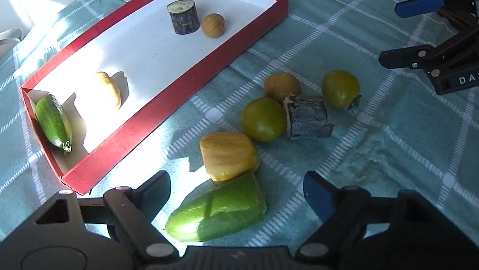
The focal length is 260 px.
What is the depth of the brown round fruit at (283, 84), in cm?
23.1
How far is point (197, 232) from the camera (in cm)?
14.9
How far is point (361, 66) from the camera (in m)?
0.259
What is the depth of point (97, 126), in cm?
23.5
